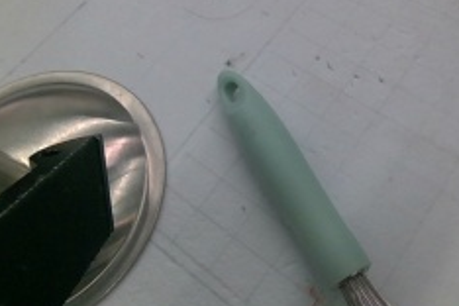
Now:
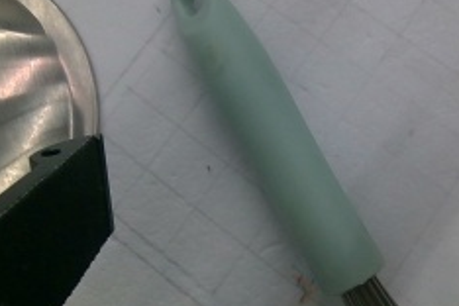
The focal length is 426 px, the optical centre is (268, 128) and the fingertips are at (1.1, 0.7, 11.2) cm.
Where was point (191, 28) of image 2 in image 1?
[232, 110]
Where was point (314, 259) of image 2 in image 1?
[320, 262]
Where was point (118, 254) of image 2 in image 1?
[176, 272]
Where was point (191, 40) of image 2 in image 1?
[232, 117]
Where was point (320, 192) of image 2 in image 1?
[322, 213]
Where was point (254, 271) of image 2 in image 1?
[277, 284]
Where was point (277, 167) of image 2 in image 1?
[292, 199]
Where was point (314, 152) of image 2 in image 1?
[318, 188]
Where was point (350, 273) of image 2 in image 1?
[343, 268]
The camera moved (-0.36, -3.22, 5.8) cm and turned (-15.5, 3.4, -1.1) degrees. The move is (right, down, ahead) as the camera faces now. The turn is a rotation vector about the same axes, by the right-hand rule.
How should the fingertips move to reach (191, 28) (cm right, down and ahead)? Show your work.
Match in image 1: (232, 110)
Lens distortion: small
With the camera's turn undone = (232, 110) rotated by (15.5, -3.4, 1.1) degrees = (205, -11)
Disparity in y = -11 - 28 = -39 px
Pixels from centre = -11 - 128 = -139 px
Depth = (focal length * move down - pixels from centre * move ahead) / disparity = (426 * (-3.22) - (-139) * 5.8) / (-39) = (-1371.72 - (-806.2)) / (-39) = -565.52 / (-39) = 14.5 cm
Right of the camera = (x - centre x) * depth / focal length = (191 - 268) * 14.5 / 426 = -2.6 cm
Down from the camera = (y - centre y) * depth / focal length = (28 - 128) * 14.5 / 426 = -3.4 cm
Offset = (right, down, depth) - fingertips = (-2.6, -3.4, 14.5) - (1.1, 0.7, 11.2) = (-3.7, -4.1, 3.3) cm
Between the fingers? no
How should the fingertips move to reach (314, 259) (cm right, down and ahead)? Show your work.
Match in image 1: (320, 262)
Lens distortion: small
With the camera's turn undone = (320, 262) rotated by (15.5, -3.4, 1.1) degrees = (291, 143)
Disparity in y = 143 - 259 = -116 px
Pixels from centre = 143 - 128 = 15 px
Depth = (focal length * move down - pixels from centre * move ahead) / disparity = (426 * (-3.22) - 15 * 5.8) / (-116) = (-1371.72 - 87) / (-116) = -1458.72 / (-116) = 12.6 cm
Right of the camera = (x - centre x) * depth / focal length = (314 - 268) * 12.6 / 426 = 1.4 cm
Down from the camera = (y - centre y) * depth / focal length = (259 - 128) * 12.6 / 426 = 3.9 cm
Offset = (right, down, depth) - fingertips = (1.4, 3.9, 12.6) - (1.1, 0.7, 11.2) = (0.3, 3.2, 1.4) cm
Between the fingers? no
